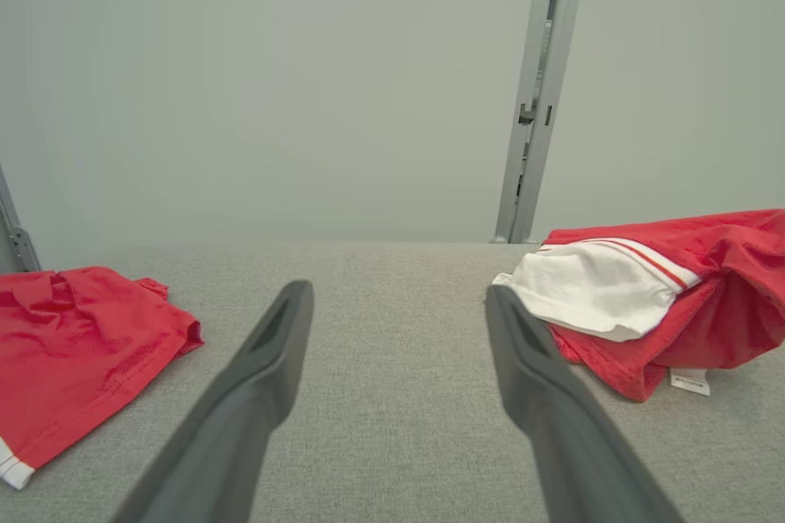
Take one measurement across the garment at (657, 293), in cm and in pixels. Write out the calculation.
Actual span ≈ 11.6 cm
Opposite edges: (650, 223), (665, 373)
Span in pixels = √((665 − 650)² + (373 − 223)²) = 151 px
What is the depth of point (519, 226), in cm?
88.7
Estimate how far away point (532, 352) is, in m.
0.084
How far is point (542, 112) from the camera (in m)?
0.787
